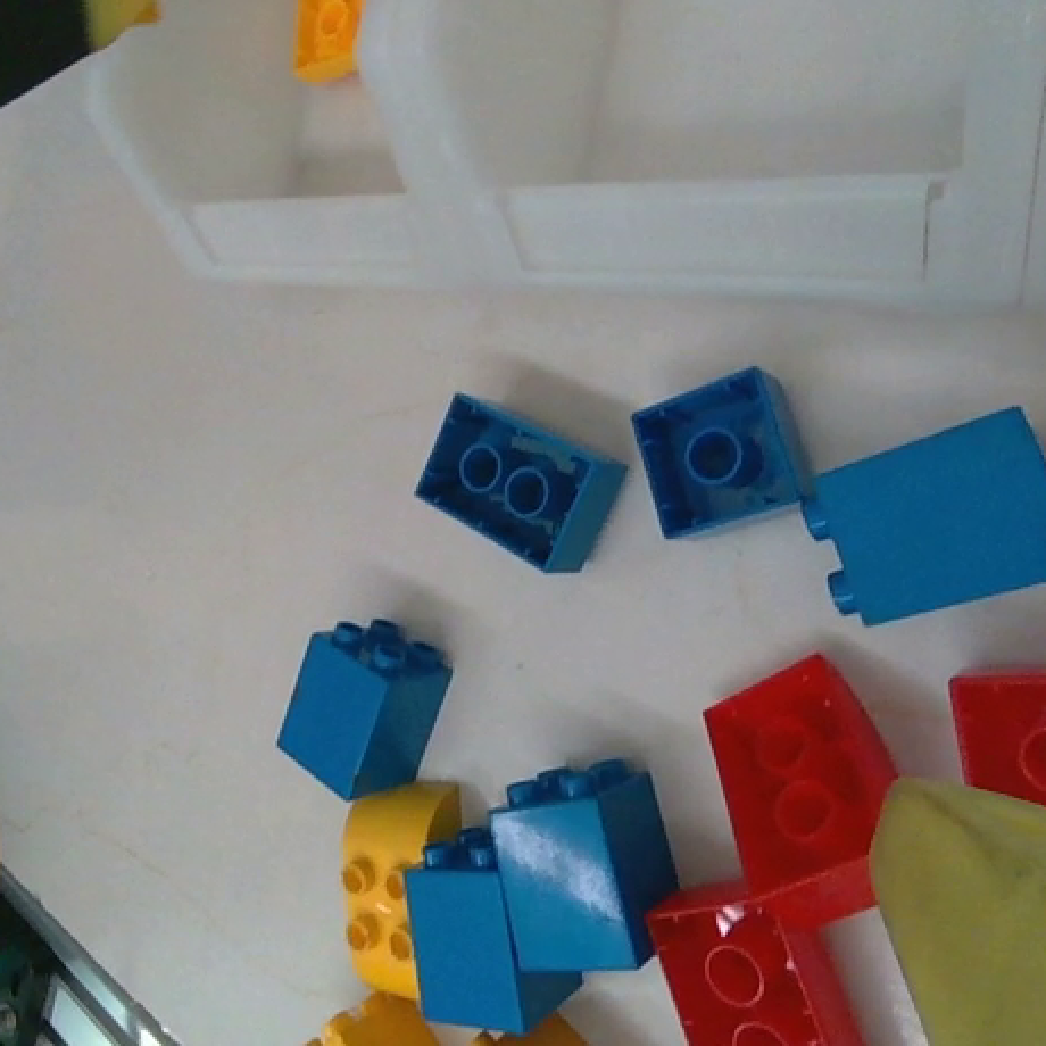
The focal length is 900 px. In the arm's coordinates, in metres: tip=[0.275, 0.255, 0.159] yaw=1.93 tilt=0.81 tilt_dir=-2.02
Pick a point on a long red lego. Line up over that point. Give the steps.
Long red lego: at (806, 771)
Spot straight below the gripper: (784, 690)
Error right in the picture ≈ 0.006 m
Error up in the picture ≈ -0.015 m
Picture right, in the arm's axes = (cos(yaw), sin(yaw)) = (cos(1.93), sin(1.93)) = (-0.352, 0.936)
Picture up, in the arm's axes = (-sin(yaw), cos(yaw)) = (-0.936, -0.352)
Move = error right × picture right + error up × picture up = 0.006 × (-0.352, 0.936) + (-0.015) × (-0.936, -0.352) = (0.012, 0.011) m
Goal = tip + move = (0.275, 0.255) + (0.012, 0.011) = (0.287, 0.266) m
Length of the move = √(0.012² + 0.011²) = 0.016 m
Lined up to begin with (within 0.02 m)? 0.016 < 0.02, so yes
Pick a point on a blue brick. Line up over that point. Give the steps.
Blue brick: at (519, 483)
Spot straight below the gripper: (784, 690)
Error right in the picture ≈ -0.063 m
Error up in the picture ≈ 0.051 m
Picture right, in the arm's axes = (cos(yaw), sin(yaw)) = (cos(1.93), sin(1.93)) = (-0.352, 0.936)
Picture up, in the arm's axes = (-sin(yaw), cos(yaw)) = (-0.936, -0.352)
Move = error right × picture right + error up × picture up = -0.063 × (-0.352, 0.936) + 0.051 × (-0.936, -0.352) = (-0.026, -0.077) m
Goal = tip + move = (0.275, 0.255) + (-0.026, -0.077) = (0.249, 0.178) m
Length of the move = √((-0.026)² + (-0.077)²) = 0.081 m
Lined up to begin with (within 0.02 m)? 0.081 ≥ 0.02, so no
